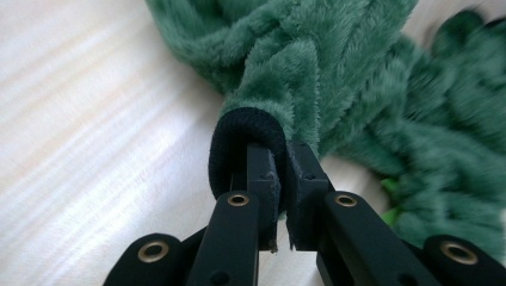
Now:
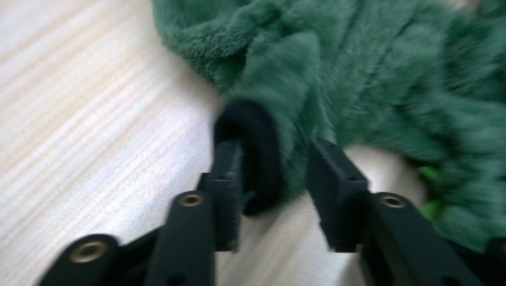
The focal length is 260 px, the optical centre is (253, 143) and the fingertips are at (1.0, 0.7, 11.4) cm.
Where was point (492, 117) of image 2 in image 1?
[438, 139]
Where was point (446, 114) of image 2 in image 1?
[404, 136]
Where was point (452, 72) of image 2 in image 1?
[412, 101]
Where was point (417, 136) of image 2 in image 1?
[380, 153]
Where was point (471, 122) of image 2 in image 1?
[423, 143]
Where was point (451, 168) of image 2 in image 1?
[406, 181]
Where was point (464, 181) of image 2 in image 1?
[415, 192]
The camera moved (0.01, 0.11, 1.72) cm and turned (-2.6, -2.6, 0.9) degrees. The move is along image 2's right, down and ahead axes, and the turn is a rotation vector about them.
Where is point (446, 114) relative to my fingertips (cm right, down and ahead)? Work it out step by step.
In image 1: (404, 136)
Lens distortion: small
Without the rotation = (404, 136) rotated by (2.6, 2.6, -0.9) degrees = (420, 121)
Shift in x = 420 - 446 = -26 px
Pixels from centre = 420 - 253 = 167 px
Depth = (focal length × move right - pixels from centre × move ahead) / shift = (260 × 0.01 - 167 × 1.72) / (-26) = (2.6 - 287.24) / (-26) = -284.64 / (-26) = 10.9 cm
Right of the camera = (x - centre x) × depth / focal length = (446 - 253) × 10.9 / 260 = 8.1 cm
Down from the camera = (y - centre y) × depth / focal length = (114 - 143) × 10.9 / 260 = -1.2 cm
From the fingertips = (right, down, depth) - fingertips = (8.1, -1.2, 10.9) - (1.0, 0.7, 11.4) = (7.1, -1.9, -0.5) cm
If I closed now, would that point be between the fingertips? no
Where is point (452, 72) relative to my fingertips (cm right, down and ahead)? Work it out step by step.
In image 1: (412, 101)
Lens distortion: small
Without the rotation = (412, 101) rotated by (2.6, 2.6, -0.9) degrees = (429, 85)
Shift in x = 429 - 452 = -23 px
Pixels from centre = 429 - 253 = 176 px
Depth = (focal length × move right - pixels from centre × move ahead) / shift = (260 × 0.01 - 176 × 1.72) / (-23) = (2.6 - 302.72) / (-23) = -300.12 / (-23) = 13.0 cm
Right of the camera ≈ 10.1 cm
Down from the camera ≈ -3.6 cm
From the fingertips = (right, down, depth) - fingertips = (10.1, -3.6, 13.0) - (1.0, 0.7, 11.4) = (9.1, -4.3, 1.6) cm
If I closed now, would that point be between the fingertips? no
